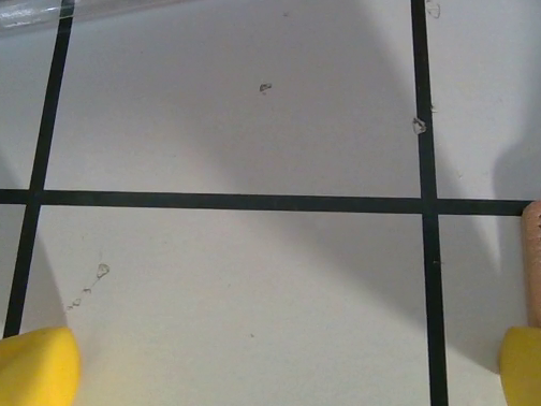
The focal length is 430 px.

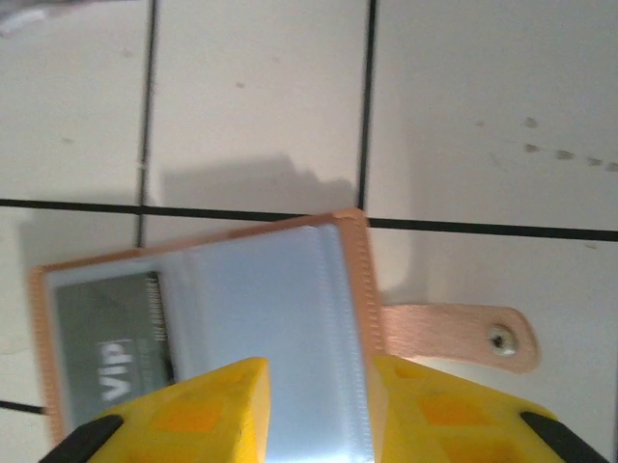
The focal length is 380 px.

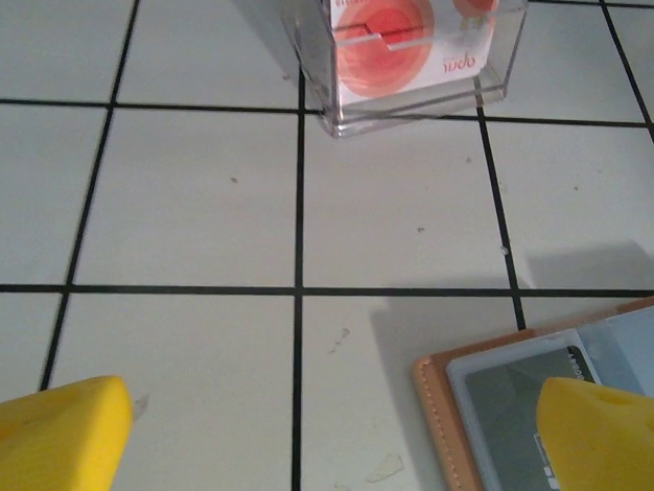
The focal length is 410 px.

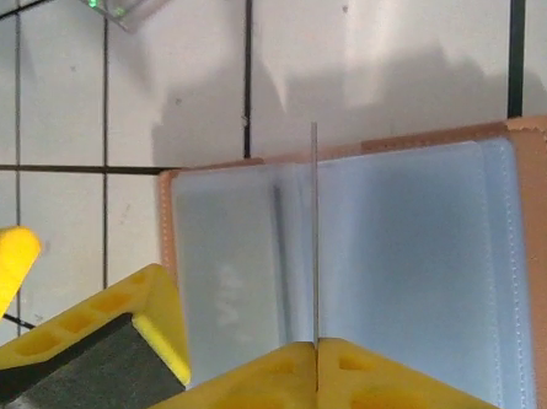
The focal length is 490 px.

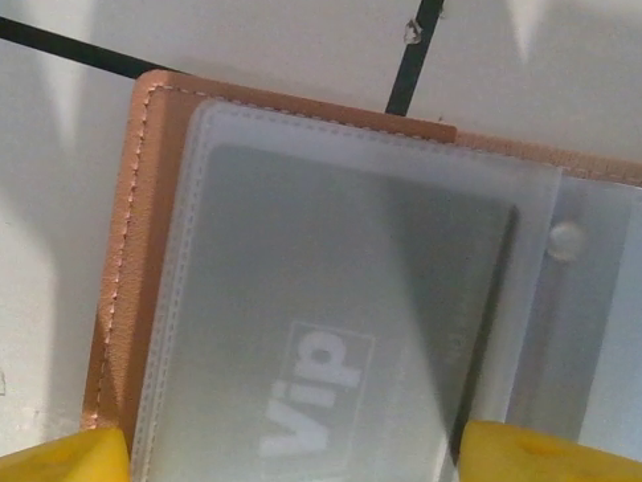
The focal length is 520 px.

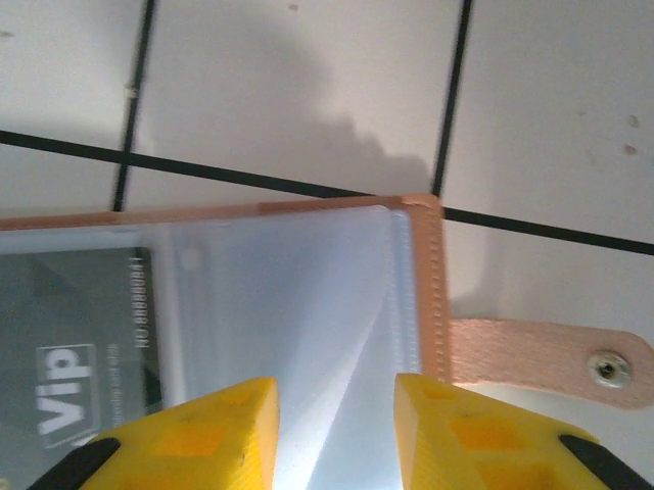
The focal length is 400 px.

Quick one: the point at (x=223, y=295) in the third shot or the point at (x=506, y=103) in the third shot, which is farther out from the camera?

The point at (x=506, y=103) in the third shot.

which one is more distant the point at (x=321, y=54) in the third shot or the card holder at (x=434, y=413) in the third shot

The point at (x=321, y=54) in the third shot.

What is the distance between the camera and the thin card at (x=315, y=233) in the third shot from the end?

161 millimeters.

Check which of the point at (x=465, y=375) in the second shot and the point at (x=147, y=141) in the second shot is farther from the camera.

The point at (x=147, y=141) in the second shot.

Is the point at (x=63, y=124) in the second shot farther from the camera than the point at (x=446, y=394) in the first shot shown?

Yep.

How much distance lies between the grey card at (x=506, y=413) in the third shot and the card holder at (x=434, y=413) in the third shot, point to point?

28 millimeters.

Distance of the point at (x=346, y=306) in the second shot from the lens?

151 millimeters.

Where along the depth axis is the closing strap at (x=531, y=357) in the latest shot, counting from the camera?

127 millimeters.

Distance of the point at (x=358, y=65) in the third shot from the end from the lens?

159 millimeters.

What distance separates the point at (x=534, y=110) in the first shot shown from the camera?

107 millimeters.

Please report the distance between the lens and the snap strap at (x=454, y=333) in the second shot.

146 millimeters.

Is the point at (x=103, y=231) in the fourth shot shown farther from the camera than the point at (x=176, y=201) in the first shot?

Yep.

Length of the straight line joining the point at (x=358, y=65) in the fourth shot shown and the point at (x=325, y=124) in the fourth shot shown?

23 millimeters.

